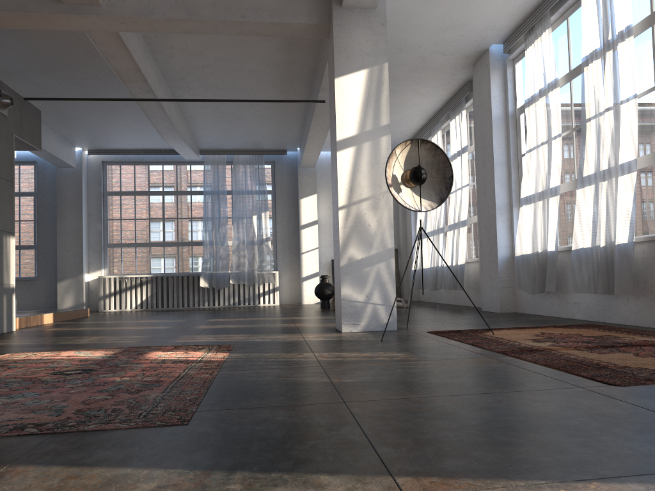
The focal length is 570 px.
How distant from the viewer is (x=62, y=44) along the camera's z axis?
7914mm

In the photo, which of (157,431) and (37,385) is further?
(37,385)

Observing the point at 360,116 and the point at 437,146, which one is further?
the point at 360,116

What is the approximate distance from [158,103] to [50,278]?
7.08m

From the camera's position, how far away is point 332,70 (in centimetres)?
615

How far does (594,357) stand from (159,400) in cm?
257

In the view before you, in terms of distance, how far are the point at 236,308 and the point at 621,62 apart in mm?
9659

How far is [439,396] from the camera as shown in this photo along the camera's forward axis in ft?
8.24

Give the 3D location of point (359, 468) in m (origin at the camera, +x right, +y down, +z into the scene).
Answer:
(0.02, 0.59, 1.58)

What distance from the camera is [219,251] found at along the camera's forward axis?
46.5 feet

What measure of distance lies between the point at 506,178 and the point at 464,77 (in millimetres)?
2317

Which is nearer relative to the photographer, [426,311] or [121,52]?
[121,52]

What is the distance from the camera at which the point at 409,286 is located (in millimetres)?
14608

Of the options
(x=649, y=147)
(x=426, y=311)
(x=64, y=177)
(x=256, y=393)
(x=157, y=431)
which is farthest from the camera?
(x=64, y=177)

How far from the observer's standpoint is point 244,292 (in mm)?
14228

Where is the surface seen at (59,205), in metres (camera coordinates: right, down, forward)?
(-7.03, -1.26, 13.65)

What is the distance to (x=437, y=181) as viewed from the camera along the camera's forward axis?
5713 millimetres

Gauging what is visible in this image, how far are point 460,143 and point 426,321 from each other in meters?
4.72

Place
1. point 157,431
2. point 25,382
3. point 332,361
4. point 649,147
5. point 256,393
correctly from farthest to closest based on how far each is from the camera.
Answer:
point 649,147
point 332,361
point 25,382
point 256,393
point 157,431

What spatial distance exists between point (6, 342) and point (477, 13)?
679 cm

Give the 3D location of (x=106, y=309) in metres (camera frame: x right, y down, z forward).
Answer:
(-5.93, 1.25, 13.70)

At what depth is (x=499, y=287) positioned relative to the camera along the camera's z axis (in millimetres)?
8351

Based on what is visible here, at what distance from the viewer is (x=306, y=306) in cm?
1291
